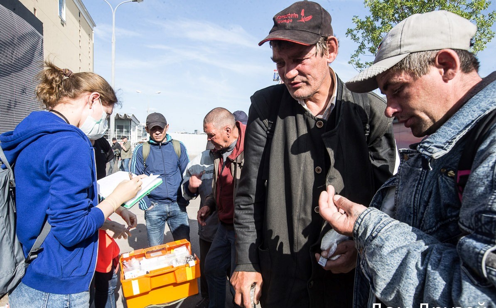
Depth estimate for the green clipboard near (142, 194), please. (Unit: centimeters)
around 156.2 cm

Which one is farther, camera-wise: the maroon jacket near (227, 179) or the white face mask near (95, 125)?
the maroon jacket

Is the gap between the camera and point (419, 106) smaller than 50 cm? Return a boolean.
false

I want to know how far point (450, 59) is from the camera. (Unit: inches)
around 33.5 in

